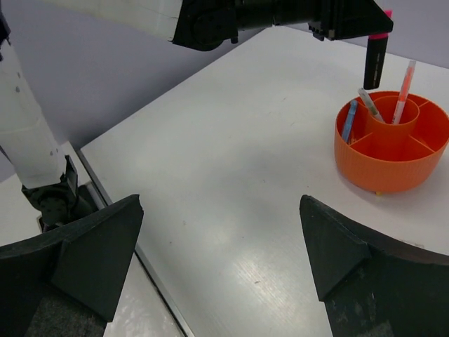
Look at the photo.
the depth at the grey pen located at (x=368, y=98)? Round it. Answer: About 14 inches.
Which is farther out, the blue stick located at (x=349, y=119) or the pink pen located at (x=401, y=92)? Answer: The blue stick.
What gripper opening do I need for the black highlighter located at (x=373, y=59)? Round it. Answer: About 1 inch.
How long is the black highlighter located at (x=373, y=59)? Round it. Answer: About 3 inches.
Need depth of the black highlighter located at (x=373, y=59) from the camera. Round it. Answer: About 15 inches.
